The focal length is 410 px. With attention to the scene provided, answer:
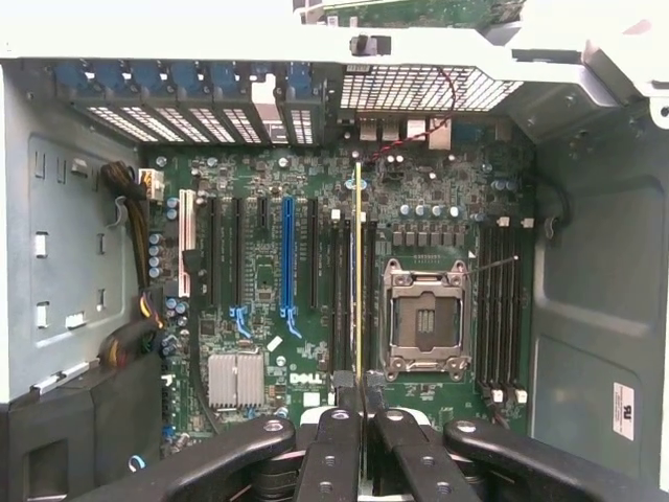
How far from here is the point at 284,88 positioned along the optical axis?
0.757 feet

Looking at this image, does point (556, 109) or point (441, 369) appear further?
point (441, 369)

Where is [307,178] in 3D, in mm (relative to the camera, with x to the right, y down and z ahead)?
(-21, -65, 342)

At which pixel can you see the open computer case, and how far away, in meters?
(591, 271), 0.281 meters

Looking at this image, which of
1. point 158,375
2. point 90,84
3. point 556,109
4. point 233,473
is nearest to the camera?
point 233,473

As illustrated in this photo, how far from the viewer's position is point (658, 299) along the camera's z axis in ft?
0.73

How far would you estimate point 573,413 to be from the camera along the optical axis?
294mm

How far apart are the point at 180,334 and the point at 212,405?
0.06 m

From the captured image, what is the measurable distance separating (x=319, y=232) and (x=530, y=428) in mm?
246

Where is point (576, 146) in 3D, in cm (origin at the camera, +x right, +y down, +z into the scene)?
(17.0, -7.6, 28.5)

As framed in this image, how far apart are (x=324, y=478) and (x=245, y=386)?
0.908 ft

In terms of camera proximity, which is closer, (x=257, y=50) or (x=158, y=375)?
(x=257, y=50)

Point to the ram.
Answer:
[358,271]

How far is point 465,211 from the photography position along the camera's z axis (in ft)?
1.13

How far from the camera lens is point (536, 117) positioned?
0.27 metres

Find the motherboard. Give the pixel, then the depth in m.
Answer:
[260,315], 0.343 m

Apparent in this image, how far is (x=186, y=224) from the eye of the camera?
32.7cm

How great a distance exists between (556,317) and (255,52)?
285 mm

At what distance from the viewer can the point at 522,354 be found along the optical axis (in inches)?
13.75

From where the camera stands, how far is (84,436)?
0.22 metres
